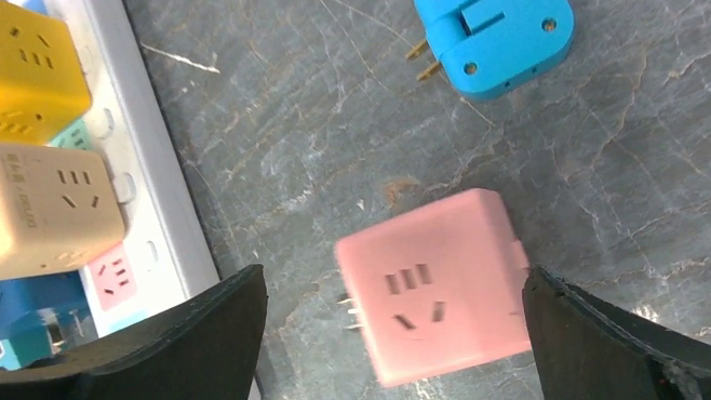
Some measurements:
The blue adapter at x=492, y=5: left or right of the hand?
right
The white power strip: left or right of the hand?
left
how far forward must the claw go to be level with the blue adapter at x=492, y=5
Report lengths in centimeters. Roughly is fine.
11
How far ahead of the fingertips, in the direction they point, is the white power strip? Report lengths in centimeters. Roughly is fine.
6
